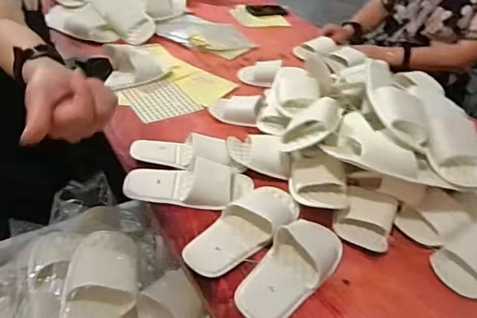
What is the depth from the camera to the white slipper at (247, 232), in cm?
74.2
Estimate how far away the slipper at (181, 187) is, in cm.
80.4
